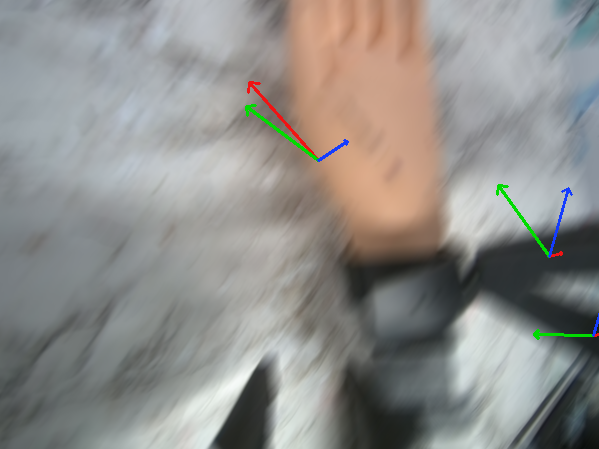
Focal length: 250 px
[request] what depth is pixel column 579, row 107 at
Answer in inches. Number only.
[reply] 19.6
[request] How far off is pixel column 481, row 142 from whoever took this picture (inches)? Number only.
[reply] 11.0
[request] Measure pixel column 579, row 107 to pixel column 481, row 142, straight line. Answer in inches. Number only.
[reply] 17.4
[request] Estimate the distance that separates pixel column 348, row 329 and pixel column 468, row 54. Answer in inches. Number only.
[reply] 12.3
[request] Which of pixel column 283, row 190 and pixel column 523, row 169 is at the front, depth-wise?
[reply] pixel column 283, row 190
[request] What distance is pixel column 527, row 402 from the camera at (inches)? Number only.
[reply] 11.3
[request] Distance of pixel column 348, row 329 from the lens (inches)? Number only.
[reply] 6.6
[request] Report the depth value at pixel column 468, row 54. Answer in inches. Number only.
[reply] 11.1
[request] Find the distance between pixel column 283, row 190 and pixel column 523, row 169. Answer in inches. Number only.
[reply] 14.4
